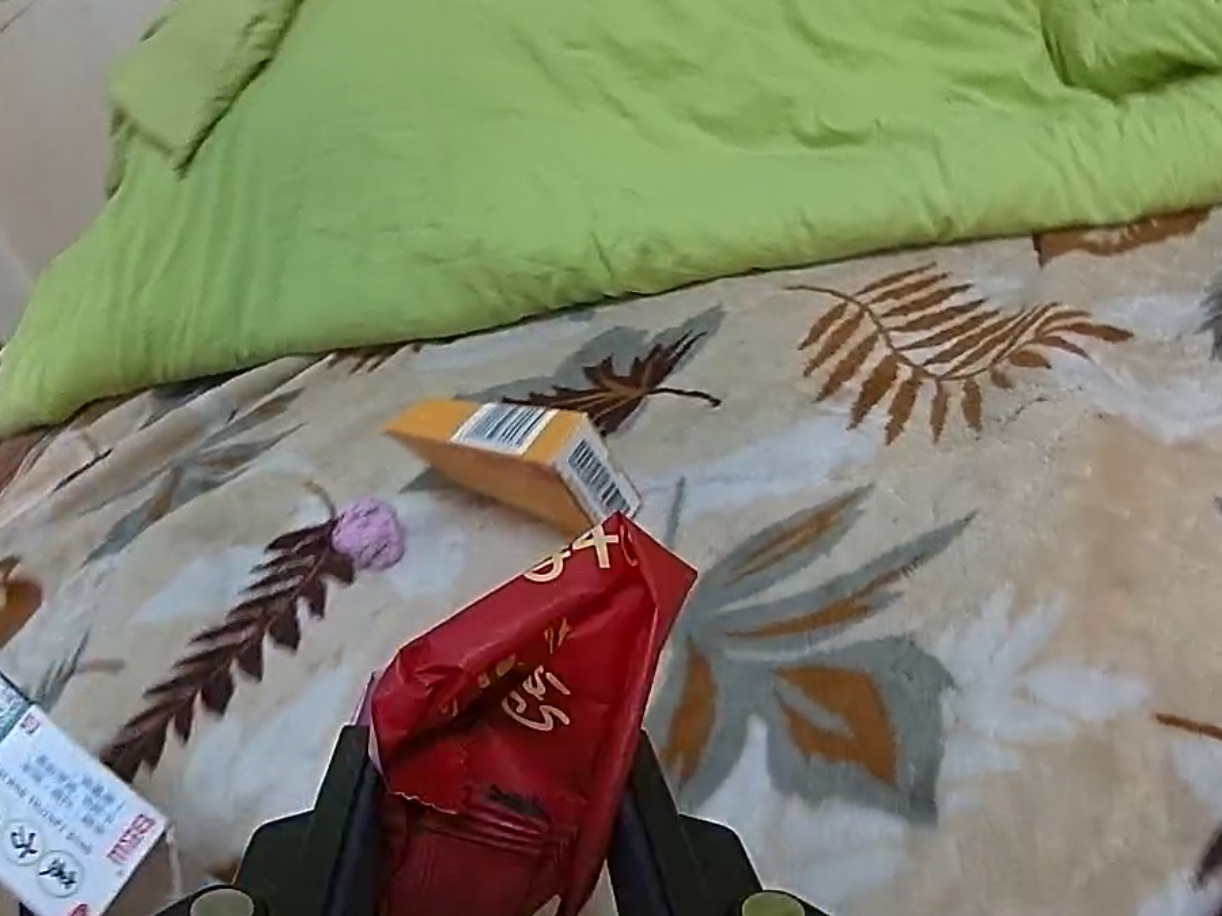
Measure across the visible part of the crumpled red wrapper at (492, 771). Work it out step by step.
Real size ≈ 3.2 cm
Edges: (369, 732), (618, 811)
Size in pixels = sqrt((618 - 369)^2 + (811 - 732)^2) = 261 px
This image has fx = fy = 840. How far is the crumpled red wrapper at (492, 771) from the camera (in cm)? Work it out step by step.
Depth = focal length * real size / size in pixels = 840 * 3.2 / 261 = 10.3 cm
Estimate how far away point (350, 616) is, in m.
0.330
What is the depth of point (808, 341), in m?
0.354
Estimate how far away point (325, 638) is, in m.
0.325
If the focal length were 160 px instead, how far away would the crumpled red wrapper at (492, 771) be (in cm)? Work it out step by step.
Depth = focal length * real size / size in pixels = 160 * 3.2 / 261 = 2.0 cm
